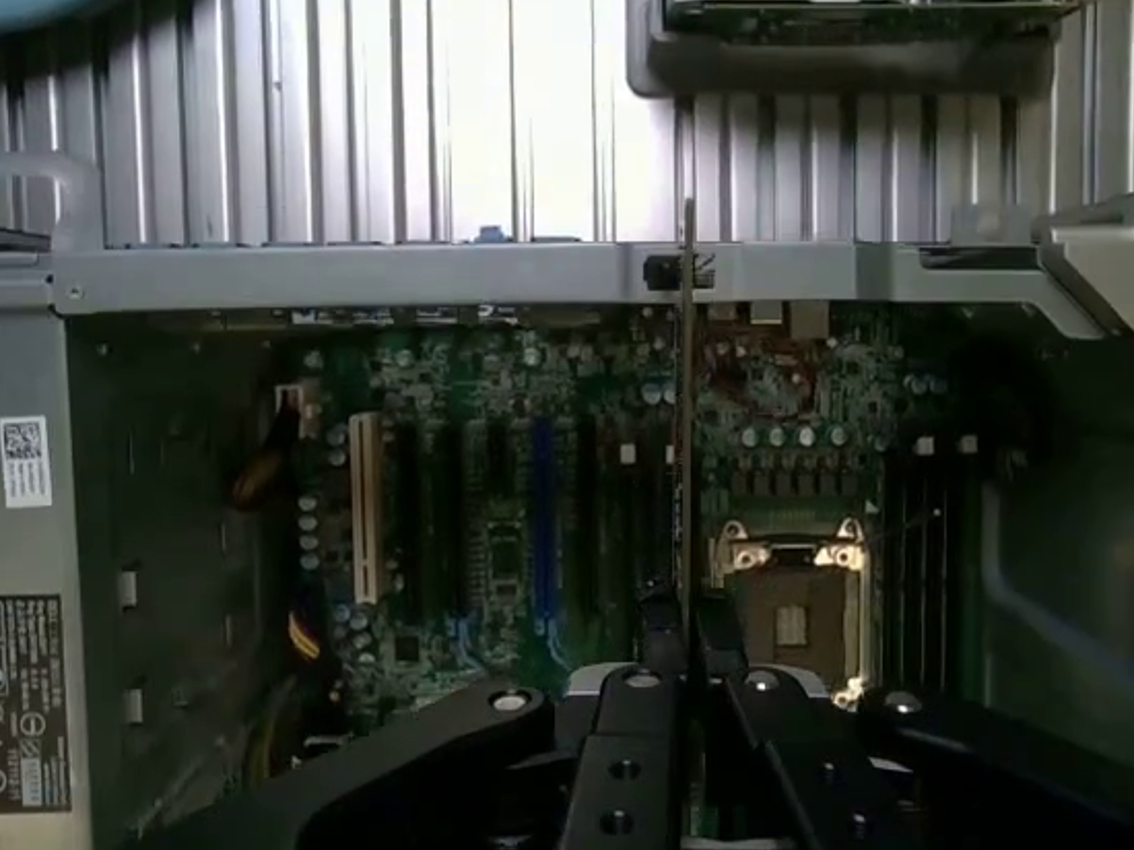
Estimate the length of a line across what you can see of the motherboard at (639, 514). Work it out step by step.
True span: about 27.5 cm
Opposite edges: (292, 523), (882, 508)
Apparent span = sqrt((882 - 292)^2 + (523 - 508)^2) = 590 px
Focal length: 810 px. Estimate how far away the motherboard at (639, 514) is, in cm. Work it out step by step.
Depth = focal length * true span / apparent span = 810 * 27.5 / 590 = 37.8 cm
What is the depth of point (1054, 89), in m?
0.397
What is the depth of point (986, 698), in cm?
38.3
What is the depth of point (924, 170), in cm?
39.7
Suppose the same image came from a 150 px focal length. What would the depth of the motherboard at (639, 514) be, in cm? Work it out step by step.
Depth = focal length * true span / apparent span = 150 * 27.5 / 590 = 7.0 cm
